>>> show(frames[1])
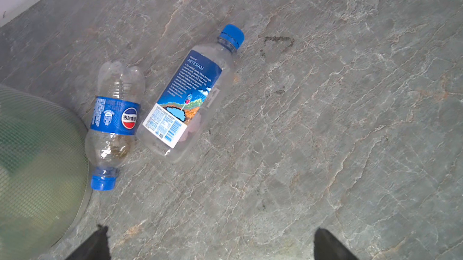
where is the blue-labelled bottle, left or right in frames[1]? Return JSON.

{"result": "left"}

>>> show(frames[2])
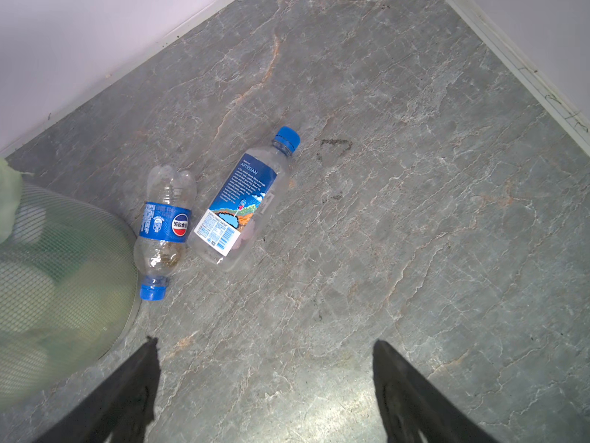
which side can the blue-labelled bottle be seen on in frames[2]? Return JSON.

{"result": "left"}

